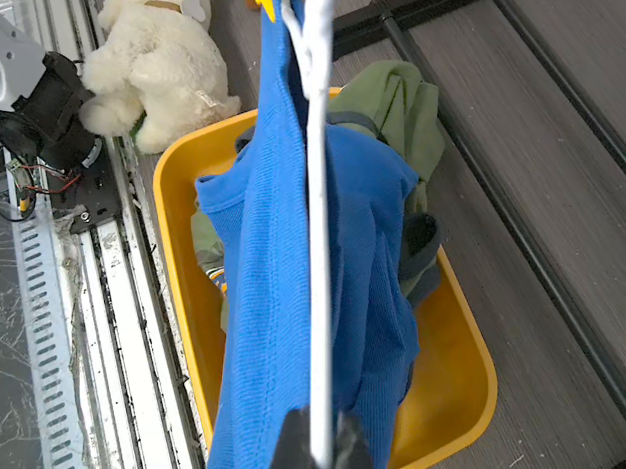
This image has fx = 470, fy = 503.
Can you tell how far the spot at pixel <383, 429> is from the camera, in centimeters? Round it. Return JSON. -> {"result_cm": 31}
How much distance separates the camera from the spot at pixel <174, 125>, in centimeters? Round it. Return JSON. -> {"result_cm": 52}
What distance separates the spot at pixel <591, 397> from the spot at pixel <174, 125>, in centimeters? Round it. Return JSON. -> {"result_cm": 50}
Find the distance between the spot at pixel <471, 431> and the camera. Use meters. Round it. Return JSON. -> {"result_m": 0.39}
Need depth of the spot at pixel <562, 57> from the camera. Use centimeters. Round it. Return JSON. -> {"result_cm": 58}
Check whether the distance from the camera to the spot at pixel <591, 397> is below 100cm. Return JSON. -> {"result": true}
